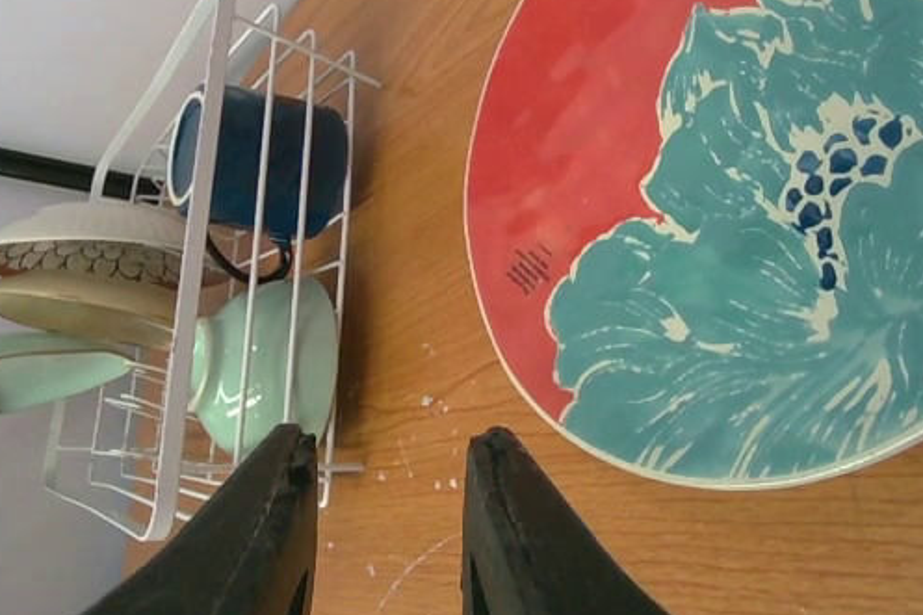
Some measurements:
How far forward is the dark blue mug near (236, 158), measured from the fingertips along where the gripper points?
[a] 304 mm
[b] 664 mm
a
What direction, left or right, puts the gripper in line with the dark blue mug near (236, 158)?
[a] right
[b] left
b
How far left or right of the fingertips is the teal flower near (779, 331)?
[a] right by 105 mm
[b] left by 105 mm
a
Distance from the jaw tips to the teal flower near (779, 331) along the approach axis?
[a] 92 mm
[b] 169 mm
a
